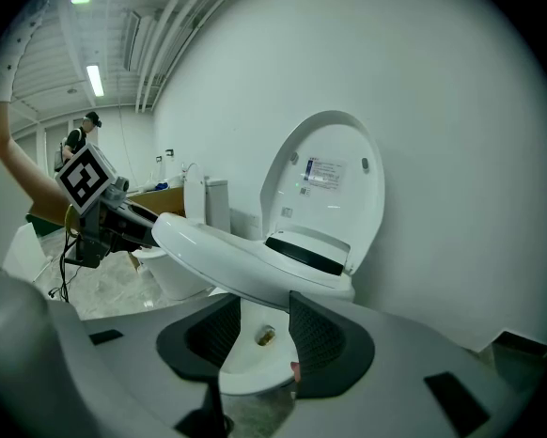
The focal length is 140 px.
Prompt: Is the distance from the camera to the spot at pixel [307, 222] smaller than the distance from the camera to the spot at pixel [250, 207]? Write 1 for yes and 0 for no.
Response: 1

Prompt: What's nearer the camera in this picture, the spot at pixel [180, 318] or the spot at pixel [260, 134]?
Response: the spot at pixel [180, 318]

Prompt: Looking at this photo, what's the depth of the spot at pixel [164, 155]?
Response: 219.7 centimeters

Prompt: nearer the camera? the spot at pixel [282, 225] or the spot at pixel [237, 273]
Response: the spot at pixel [237, 273]

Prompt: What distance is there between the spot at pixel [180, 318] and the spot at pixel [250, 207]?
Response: 89.6 centimeters

